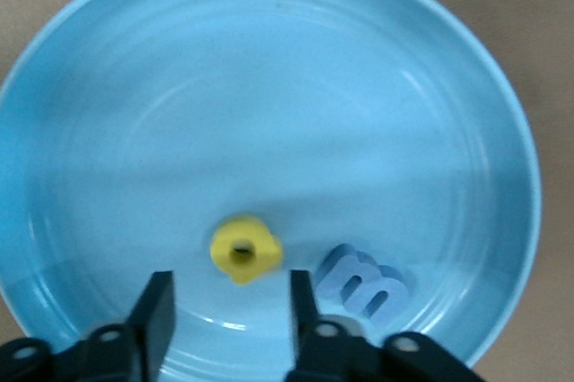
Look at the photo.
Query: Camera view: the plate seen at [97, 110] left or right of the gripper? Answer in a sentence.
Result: For alignment with the plate, the direction of travel is left.
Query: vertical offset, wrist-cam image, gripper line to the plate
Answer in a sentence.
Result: Viewed through the wrist-mounted camera, the plate is displaced vertically from the gripper's boresight by 2.7 inches up.
